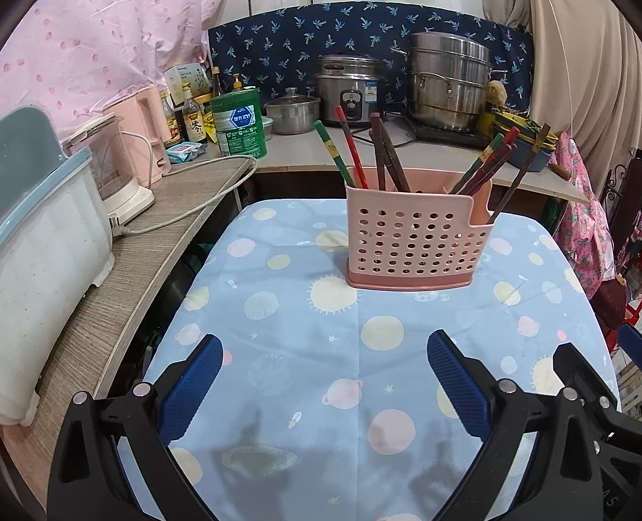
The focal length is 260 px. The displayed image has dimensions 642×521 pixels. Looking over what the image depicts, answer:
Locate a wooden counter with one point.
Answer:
(154, 247)

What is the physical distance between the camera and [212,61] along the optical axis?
83.8 centimetres

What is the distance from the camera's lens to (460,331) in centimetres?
27.4

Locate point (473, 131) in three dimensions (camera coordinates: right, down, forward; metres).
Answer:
(0.498, -0.424, 0.659)

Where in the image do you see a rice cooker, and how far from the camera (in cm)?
(351, 89), 68.3 cm

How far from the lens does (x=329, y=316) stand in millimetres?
311

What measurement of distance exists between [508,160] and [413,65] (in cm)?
41.8

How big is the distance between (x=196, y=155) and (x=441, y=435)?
2.858 ft

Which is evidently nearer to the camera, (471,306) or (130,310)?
(130,310)

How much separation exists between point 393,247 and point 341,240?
0.135 meters

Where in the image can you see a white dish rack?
[37,259]

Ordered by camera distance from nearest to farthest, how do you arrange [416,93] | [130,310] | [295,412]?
[295,412] < [130,310] < [416,93]

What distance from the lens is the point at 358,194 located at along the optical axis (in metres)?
0.251

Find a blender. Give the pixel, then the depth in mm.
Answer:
[112,171], 457 mm

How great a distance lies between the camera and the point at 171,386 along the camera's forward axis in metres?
0.068

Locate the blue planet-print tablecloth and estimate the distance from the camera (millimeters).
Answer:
(305, 363), 267 millimeters

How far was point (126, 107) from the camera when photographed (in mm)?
377

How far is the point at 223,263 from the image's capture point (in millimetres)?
393

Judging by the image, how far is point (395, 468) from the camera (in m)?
0.174

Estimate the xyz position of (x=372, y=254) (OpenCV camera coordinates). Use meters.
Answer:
(0.062, -0.008, 0.304)

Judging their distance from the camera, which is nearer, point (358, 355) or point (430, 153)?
point (358, 355)

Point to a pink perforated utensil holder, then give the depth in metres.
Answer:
(414, 239), 0.278 metres

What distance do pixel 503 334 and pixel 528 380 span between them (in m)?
0.074
